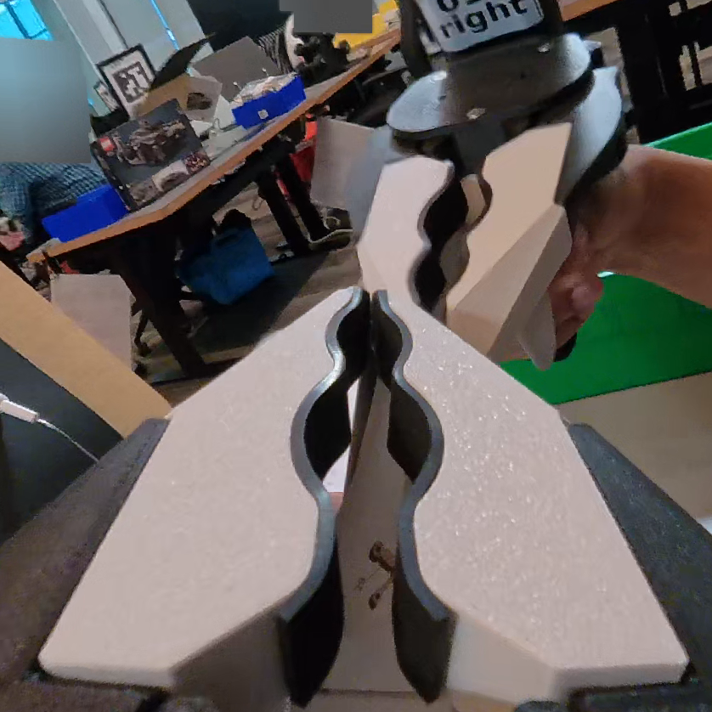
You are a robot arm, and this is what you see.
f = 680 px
So how far away from us is point (486, 599) in this picture?

7 cm.

Let me know the depth of point (250, 456).

9 cm.

point (511, 98) vs point (490, 650), which is further away

Point (511, 98).

Work out which of point (533, 290) and point (353, 498) is closer to the camera.

Point (533, 290).

need distance point (129, 202) to point (490, 650)

255 cm.

